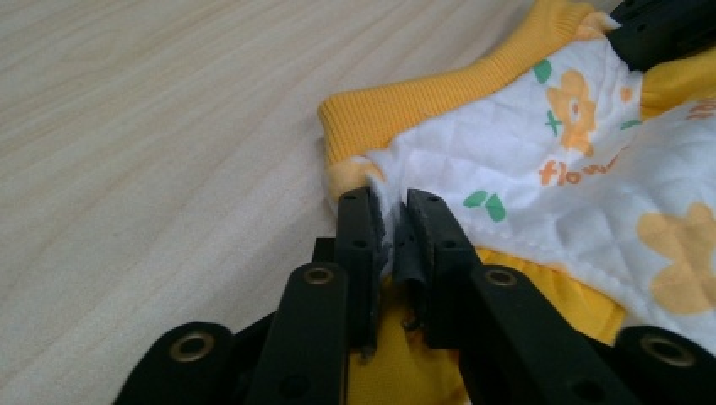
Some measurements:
Estimate how far the garment located at <542, 152> lies from the spot at <645, 183> in the physical scene. Use cm.
Answer:
2.4
Along the viewing direction, how far away is the spot at <645, 183>? Use cm.
Answer:
8.6
depth from camera for the garment located at <542, 152>
Use cm.
Answer:
9.9
Verify: the spot at <678, 59> has smaller depth from the camera than the spot at <265, 260>. (yes/no)
Answer:
no
I'd like the distance from the camera to the spot at <639, 226>. Use cm.
Answer:
8.1
Depth-wise, the spot at <517, 118> or the spot at <166, 124>: which comes first?
Answer:
spot at <517, 118>
Tell me if the spot at <171, 210> is nearer to the camera than 15 cm. (yes/no)
Answer:
yes
